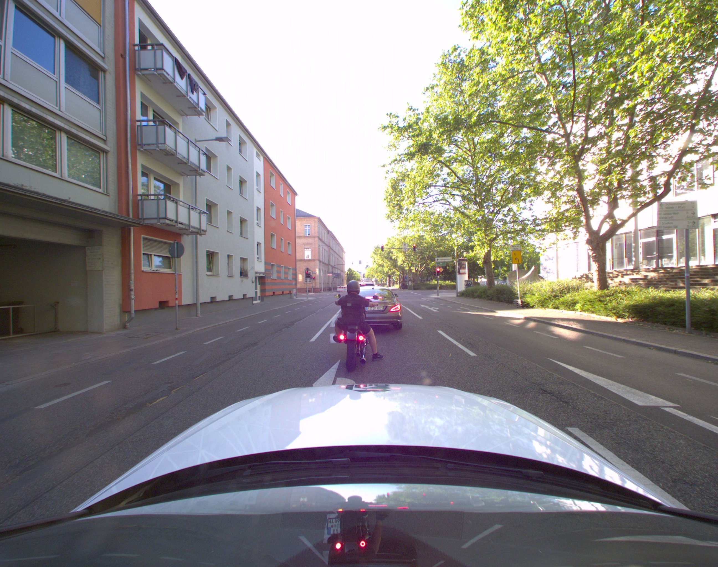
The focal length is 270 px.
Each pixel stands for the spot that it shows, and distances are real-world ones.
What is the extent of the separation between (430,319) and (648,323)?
6.77 metres

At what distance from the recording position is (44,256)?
29.8 feet

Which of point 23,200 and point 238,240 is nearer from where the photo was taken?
point 23,200

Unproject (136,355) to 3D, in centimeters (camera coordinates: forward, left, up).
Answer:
(645, 547, -175)

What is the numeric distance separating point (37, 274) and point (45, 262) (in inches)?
18.4

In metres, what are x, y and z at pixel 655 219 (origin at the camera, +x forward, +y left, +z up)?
(7.19, -7.81, 1.66)

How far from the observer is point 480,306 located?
16.8m

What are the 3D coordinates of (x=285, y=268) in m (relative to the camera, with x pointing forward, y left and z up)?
(27.52, 8.09, 1.34)

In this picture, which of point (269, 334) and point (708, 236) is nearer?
point (269, 334)

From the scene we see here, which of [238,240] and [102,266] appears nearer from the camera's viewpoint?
[102,266]

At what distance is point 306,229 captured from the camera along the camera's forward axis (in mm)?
53662

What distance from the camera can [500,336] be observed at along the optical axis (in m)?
7.52

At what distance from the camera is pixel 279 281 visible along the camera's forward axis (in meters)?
25.6

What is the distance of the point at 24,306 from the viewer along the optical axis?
813cm

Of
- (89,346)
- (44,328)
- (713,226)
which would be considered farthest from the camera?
(713,226)

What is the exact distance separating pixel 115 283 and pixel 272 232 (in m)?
15.6

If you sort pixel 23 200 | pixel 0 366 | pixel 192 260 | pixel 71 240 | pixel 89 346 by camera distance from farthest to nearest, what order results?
pixel 192 260, pixel 71 240, pixel 89 346, pixel 23 200, pixel 0 366

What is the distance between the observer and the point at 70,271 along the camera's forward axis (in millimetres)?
9068

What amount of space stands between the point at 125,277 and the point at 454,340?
36.9 ft

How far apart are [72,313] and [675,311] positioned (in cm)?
1887

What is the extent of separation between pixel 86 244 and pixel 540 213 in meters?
22.5

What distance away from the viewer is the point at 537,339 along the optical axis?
7.20 metres

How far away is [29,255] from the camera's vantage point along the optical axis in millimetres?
9096
